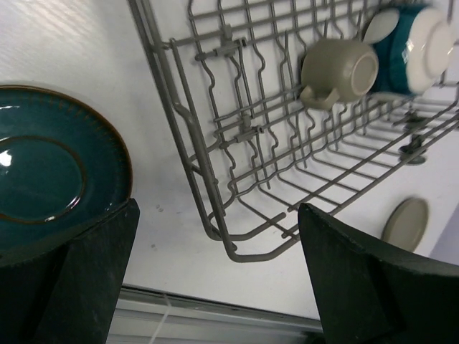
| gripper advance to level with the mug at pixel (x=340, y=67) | 16.7 centimetres. |
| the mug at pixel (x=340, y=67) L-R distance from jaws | 11.0 centimetres right. |
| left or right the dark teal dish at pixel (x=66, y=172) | Left. |
